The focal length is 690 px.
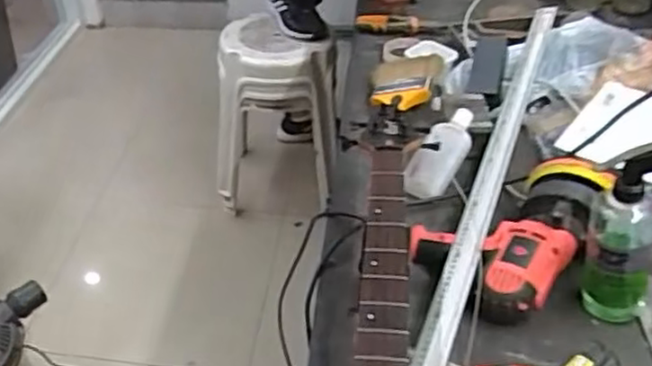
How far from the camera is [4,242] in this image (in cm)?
185.8

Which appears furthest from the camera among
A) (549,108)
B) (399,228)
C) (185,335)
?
(185,335)

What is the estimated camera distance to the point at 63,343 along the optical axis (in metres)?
1.690

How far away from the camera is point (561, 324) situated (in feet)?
2.722

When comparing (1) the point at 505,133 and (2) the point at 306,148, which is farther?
(2) the point at 306,148

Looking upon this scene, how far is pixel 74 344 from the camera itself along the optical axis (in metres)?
1.701

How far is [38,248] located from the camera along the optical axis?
188.0 centimetres

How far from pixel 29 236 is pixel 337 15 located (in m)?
1.127

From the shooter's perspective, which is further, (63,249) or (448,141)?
(63,249)

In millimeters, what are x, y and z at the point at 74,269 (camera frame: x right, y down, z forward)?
(-713, 244, 1890)

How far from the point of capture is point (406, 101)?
3.787 ft

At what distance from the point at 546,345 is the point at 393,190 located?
0.247m

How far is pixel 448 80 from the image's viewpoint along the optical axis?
3.958 ft

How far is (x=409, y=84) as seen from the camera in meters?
1.165

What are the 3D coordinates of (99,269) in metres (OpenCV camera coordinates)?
(-0.640, 0.244, 1.892)

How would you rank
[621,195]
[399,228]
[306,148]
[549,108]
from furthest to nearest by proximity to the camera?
[306,148], [549,108], [399,228], [621,195]

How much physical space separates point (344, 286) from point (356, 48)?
61.3 cm

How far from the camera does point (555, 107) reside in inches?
44.04

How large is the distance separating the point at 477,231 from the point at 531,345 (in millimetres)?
150

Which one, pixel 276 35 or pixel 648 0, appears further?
pixel 276 35

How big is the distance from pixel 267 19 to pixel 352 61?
74.3 centimetres

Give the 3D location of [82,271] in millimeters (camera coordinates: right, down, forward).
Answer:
(-681, 246, 1867)

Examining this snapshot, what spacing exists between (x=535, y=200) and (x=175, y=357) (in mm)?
1120
